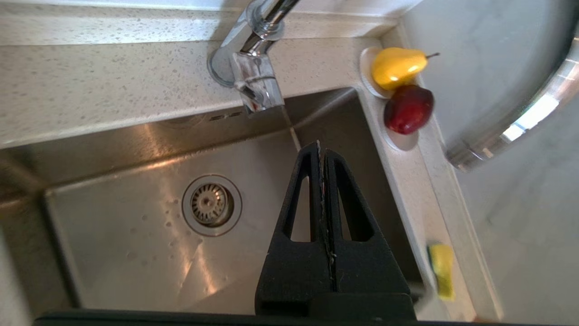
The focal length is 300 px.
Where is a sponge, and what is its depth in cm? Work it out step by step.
Position in the image: (439, 250)
Edge pixels: (439, 244), (449, 300)
Size in the image = √((449 - 439)² + (300 - 244)²) = 57 px
Real size ≈ 10.8 cm
Depth = focal length × real size / size in the image = 300 × 10.8 / 57 = 56.8 cm
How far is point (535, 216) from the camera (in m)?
0.496
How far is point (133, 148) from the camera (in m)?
0.407
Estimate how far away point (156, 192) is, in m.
0.521
